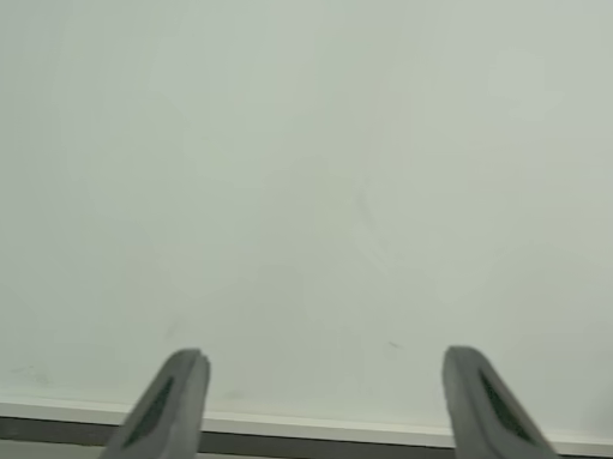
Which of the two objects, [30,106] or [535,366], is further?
[535,366]

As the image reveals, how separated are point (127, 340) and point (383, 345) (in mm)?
320

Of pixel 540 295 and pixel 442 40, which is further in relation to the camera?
pixel 540 295

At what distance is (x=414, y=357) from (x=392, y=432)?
118 mm

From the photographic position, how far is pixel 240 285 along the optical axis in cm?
69.2

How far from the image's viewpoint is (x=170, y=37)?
0.596 m

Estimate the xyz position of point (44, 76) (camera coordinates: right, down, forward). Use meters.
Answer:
(-0.259, -0.151, 0.605)

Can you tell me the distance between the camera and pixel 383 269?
69.1cm

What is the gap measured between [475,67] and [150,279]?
0.422 metres

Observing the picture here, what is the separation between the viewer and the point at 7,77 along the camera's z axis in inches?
23.77

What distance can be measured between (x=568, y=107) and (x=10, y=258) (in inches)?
24.97

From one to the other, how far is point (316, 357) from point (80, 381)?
304 millimetres

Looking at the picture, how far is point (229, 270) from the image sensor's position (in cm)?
68.3

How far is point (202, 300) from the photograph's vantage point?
2.281ft

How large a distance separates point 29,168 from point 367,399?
49.2 cm

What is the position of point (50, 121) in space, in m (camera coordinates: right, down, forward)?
(-0.261, -0.109, 0.619)

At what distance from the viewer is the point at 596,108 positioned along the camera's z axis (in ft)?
2.077

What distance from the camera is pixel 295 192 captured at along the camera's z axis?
0.654 meters

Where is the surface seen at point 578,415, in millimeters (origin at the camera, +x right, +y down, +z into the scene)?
(382, 259, 781)

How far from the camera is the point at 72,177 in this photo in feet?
2.101

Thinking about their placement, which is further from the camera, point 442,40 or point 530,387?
point 530,387
